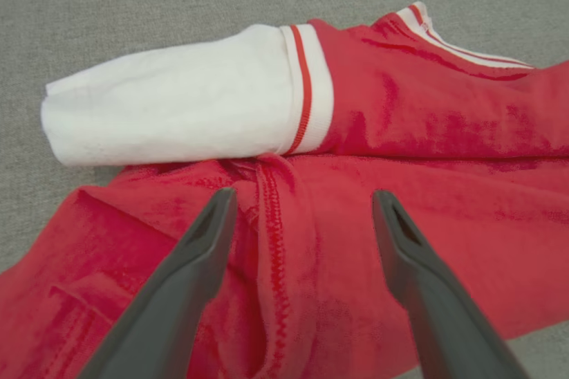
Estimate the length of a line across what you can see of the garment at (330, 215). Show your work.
Physical size ≈ 13.0 cm
Edges: (279, 76), (391, 376)
Size in pixels = √((391 − 279)² + (376 − 76)²) = 320 px
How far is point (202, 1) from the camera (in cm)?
20.5
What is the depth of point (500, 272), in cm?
14.5
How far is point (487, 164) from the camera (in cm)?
17.6
